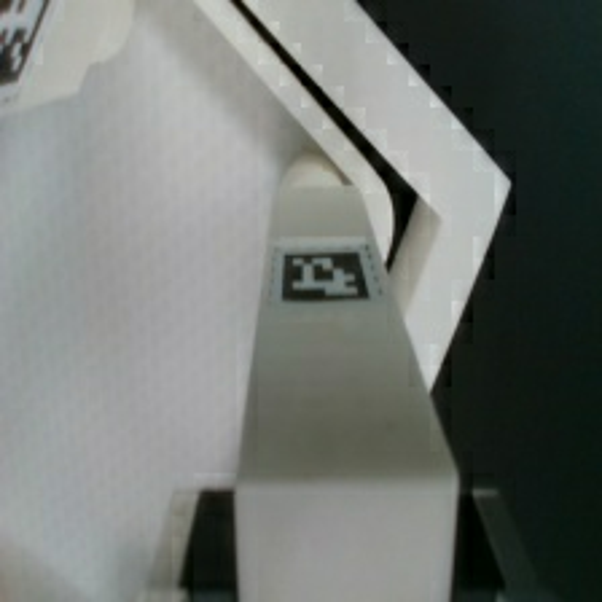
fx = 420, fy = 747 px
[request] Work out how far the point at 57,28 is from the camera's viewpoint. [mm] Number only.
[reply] 114
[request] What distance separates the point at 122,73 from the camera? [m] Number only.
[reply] 0.172
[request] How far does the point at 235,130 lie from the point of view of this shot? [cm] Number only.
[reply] 17.9
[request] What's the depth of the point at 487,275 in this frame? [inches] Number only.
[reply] 7.9
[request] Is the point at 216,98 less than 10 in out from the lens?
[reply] Yes.
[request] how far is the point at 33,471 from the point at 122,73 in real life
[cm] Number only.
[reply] 11.5
